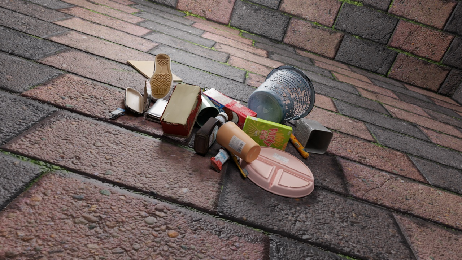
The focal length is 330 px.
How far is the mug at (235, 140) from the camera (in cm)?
94.8
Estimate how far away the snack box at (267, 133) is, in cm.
108.7
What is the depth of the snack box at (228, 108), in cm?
115.6
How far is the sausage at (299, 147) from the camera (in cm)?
116.1
